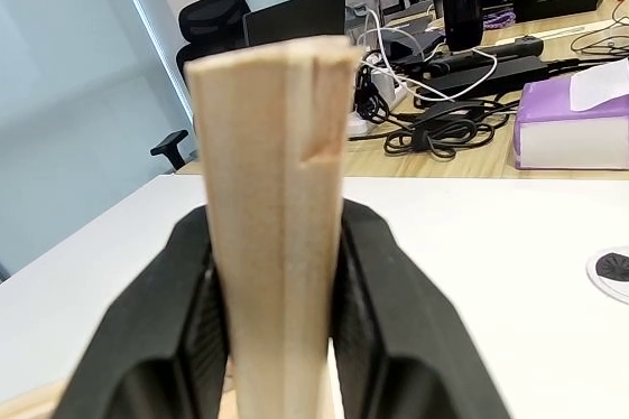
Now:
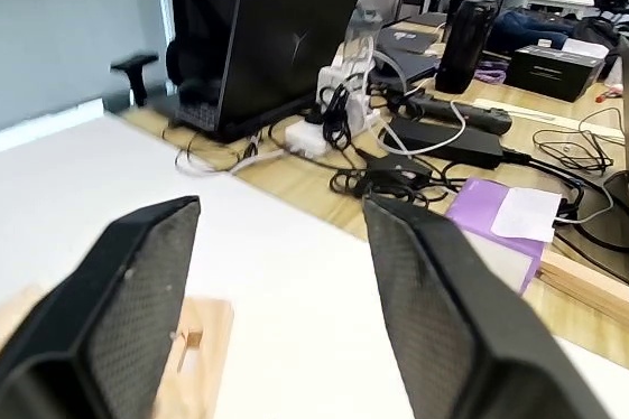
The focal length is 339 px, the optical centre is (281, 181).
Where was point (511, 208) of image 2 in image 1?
[582, 87]
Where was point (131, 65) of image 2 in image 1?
[167, 144]
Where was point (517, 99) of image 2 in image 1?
[537, 28]
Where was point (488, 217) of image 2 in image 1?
[561, 102]
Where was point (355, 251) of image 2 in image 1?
[441, 187]
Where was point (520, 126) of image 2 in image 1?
[553, 45]
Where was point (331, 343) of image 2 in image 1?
[454, 266]
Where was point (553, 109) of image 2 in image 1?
[577, 21]
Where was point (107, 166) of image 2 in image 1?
[176, 210]
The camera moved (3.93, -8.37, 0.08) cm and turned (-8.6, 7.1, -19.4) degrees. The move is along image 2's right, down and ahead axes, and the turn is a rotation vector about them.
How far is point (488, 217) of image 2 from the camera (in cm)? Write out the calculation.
Match in image 1: (561, 102)
Lens distortion: small
Without the rotation = (561, 102) rotated by (8.6, -7.1, 19.4) degrees = (520, 143)
Parallax in y = 143 - 217 = -74 px
Pixels from centre = 143 - 181 = -38 px
Depth = (focal length * move down - pixels from centre * move ahead) / parallax = (339 * (-8.37) - (-38) * 0.08) / (-74) = (-2837.43 - (-3.04)) / (-74) = -2834.39 / (-74) = 38.3 cm
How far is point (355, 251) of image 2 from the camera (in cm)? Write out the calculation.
Match in image 1: (441, 187)
Lens distortion: small
Without the rotation = (441, 187) rotated by (8.6, -7.1, 19.4) degrees = (391, 181)
Parallax in y = 181 - 251 = -70 px
Pixels from centre = 181 - 181 = 0 px
Depth = (focal length * move down - pixels from centre * move ahead) / parallax = (339 * (-8.37) - 0 * 0.08) / (-70) = (-2837.43 - 0) / (-70) = -2837.43 / (-70) = 40.5 cm
